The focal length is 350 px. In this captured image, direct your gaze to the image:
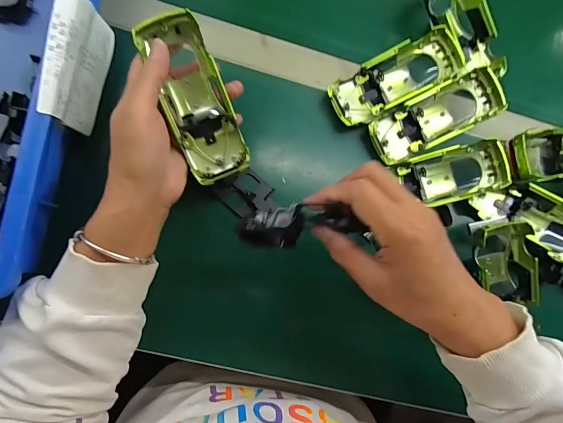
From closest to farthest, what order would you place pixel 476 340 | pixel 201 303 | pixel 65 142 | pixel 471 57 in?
pixel 476 340, pixel 65 142, pixel 201 303, pixel 471 57

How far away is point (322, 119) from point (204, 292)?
22.5cm

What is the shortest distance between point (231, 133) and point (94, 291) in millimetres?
171

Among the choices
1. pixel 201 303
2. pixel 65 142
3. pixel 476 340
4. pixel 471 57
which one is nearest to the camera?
pixel 476 340

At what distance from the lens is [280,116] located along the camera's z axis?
0.38 m

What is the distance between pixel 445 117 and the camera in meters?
0.40

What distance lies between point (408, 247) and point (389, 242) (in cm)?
1.2

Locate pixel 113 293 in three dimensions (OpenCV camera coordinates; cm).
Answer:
(-12.8, 6.3, 26.2)

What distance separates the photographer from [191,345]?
0.35m

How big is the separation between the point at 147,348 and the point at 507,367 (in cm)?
29.4

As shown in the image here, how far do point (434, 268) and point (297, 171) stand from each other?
179mm

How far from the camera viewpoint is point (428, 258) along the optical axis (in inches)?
8.99

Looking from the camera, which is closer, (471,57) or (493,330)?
(493,330)

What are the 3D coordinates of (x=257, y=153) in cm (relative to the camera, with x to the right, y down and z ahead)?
(-2.5, -6.1, 37.1)

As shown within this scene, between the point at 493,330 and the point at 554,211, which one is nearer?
the point at 493,330

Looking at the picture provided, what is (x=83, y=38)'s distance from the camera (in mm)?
289

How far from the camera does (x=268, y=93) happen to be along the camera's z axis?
38.4cm

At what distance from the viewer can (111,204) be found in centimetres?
25.5

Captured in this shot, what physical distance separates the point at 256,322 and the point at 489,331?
22.6cm

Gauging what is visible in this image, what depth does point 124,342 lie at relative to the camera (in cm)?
29.0

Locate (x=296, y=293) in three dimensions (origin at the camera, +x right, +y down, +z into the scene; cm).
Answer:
(1.6, 9.3, 39.6)

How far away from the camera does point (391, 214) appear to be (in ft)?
0.77

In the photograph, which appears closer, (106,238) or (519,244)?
(106,238)
